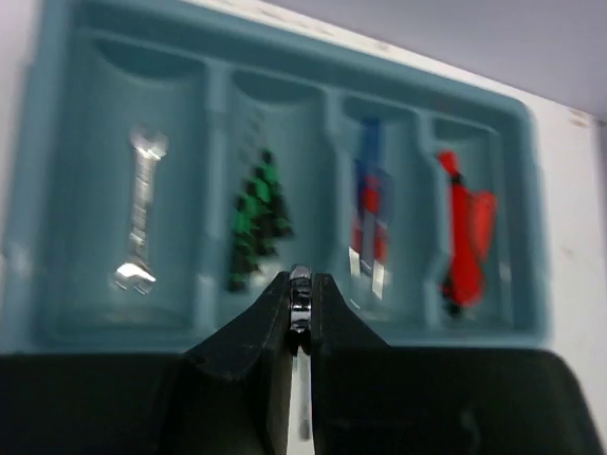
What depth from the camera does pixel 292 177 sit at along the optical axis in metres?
0.45

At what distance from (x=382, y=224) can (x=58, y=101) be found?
0.32 m

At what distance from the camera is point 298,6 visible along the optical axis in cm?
46.1

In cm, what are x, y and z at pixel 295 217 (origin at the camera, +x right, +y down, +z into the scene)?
(-0.8, -1.0, 43.8)

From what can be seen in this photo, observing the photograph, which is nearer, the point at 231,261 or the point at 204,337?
the point at 204,337

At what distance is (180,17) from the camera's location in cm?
34.9

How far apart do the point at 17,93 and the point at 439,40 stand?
448mm

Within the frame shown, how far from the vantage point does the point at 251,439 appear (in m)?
0.06

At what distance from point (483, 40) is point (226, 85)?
1.037ft

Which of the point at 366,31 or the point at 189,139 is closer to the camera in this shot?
the point at 189,139

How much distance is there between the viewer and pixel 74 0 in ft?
1.05

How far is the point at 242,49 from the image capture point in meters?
0.38

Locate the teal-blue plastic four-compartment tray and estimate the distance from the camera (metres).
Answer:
[216, 166], 0.380 metres

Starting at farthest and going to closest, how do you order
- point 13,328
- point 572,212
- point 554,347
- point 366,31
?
point 572,212, point 554,347, point 366,31, point 13,328

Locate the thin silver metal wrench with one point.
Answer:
(299, 305)

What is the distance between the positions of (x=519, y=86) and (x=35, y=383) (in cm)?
67.0

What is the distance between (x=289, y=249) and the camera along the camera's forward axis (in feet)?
1.40

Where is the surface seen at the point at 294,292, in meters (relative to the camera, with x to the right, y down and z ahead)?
(-0.003, 0.020, 0.126)

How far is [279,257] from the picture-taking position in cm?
42.3
